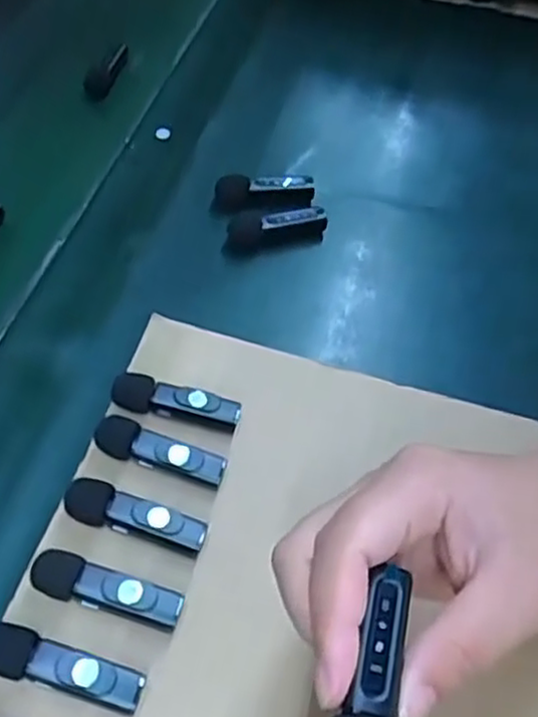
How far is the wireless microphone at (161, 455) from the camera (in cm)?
34.6
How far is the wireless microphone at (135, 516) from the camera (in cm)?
32.6
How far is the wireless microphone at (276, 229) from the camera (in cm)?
46.8
